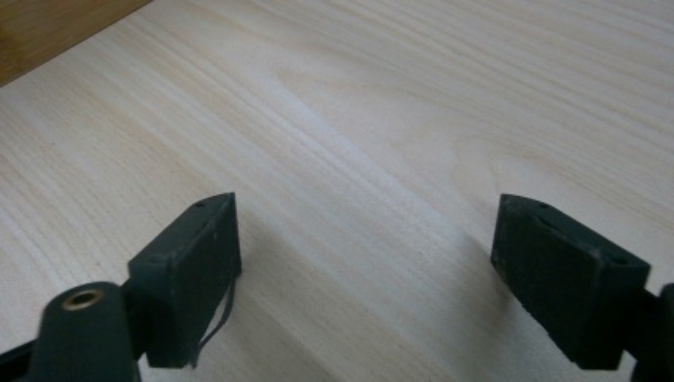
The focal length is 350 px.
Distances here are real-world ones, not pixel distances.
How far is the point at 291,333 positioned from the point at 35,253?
0.272 feet

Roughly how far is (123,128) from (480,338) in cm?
14.0

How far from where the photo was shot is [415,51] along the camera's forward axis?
0.150 metres

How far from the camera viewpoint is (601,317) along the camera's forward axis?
60mm

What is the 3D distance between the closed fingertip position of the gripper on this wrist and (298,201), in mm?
22

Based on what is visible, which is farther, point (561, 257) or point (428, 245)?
point (428, 245)

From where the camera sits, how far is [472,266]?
0.103m

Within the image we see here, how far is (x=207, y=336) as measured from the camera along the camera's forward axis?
0.306 feet

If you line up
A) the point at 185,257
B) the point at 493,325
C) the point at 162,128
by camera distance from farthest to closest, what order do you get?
the point at 162,128
the point at 493,325
the point at 185,257

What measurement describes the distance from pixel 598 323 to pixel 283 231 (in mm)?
80

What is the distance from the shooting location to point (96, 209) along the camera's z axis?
0.369 feet

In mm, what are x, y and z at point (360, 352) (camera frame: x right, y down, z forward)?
(6, 43, 92)

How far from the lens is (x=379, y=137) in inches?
5.00

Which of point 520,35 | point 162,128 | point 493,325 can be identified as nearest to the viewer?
point 493,325

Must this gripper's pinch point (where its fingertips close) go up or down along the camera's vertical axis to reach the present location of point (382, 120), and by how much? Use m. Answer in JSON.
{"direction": "up", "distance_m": 0.033}

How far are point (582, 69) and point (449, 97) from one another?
0.203 ft

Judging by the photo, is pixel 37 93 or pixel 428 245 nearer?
pixel 428 245

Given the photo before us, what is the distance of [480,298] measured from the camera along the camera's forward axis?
0.099 metres

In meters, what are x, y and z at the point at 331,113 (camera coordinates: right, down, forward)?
(-0.002, -0.029, 0.133)

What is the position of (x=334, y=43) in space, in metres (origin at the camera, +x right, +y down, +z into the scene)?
(-0.001, -0.065, 0.153)

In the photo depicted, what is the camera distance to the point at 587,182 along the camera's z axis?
0.386 ft

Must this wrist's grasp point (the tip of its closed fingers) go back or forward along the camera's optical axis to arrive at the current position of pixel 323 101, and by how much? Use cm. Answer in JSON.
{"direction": "forward", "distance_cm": 2.3}

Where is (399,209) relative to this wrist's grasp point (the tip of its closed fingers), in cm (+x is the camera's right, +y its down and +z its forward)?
(1.2, 0.0, 0.0)

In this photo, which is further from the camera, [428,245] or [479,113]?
[479,113]

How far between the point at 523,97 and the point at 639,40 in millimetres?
70

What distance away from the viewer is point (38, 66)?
145 millimetres

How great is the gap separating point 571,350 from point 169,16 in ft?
0.634
